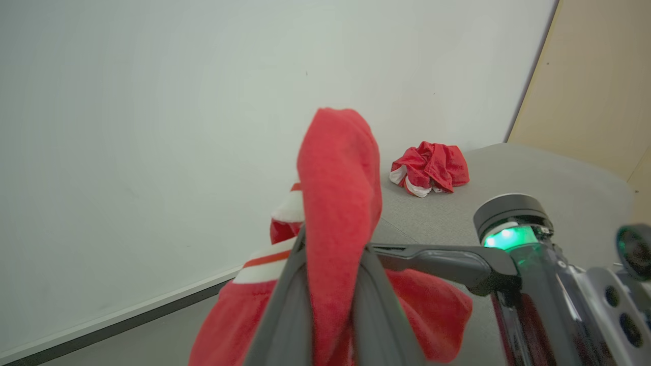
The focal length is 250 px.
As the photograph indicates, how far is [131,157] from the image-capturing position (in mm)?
477

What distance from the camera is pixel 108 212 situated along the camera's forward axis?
0.491 m

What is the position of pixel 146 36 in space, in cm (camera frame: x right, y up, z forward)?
(-31.2, 27.2, 41.5)

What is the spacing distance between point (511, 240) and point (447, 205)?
0.452 metres

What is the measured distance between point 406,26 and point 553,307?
83.3 cm

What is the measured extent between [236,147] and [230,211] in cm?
17.3

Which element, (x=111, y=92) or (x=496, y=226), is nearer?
(x=496, y=226)

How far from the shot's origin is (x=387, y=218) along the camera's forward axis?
56.3cm

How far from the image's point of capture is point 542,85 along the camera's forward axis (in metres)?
1.219

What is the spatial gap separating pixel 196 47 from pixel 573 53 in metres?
1.573

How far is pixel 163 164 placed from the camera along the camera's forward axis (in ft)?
1.693

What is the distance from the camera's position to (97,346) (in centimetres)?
57.1

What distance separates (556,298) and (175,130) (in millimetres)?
598

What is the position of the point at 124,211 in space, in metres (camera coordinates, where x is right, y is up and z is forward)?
(-0.423, -0.038, 0.508)

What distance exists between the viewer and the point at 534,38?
1.214m

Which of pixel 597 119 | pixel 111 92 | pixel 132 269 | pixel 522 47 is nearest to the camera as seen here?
pixel 111 92

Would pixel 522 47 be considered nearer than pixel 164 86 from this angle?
No

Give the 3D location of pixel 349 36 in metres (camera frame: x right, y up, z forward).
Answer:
(0.061, 0.407, 0.638)

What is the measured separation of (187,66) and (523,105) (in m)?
1.588

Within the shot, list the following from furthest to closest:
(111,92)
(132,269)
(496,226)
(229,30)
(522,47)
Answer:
(522,47), (132,269), (229,30), (111,92), (496,226)

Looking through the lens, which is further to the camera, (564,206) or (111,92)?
(564,206)

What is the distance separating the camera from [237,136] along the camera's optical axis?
0.583 meters

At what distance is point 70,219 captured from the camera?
459 mm
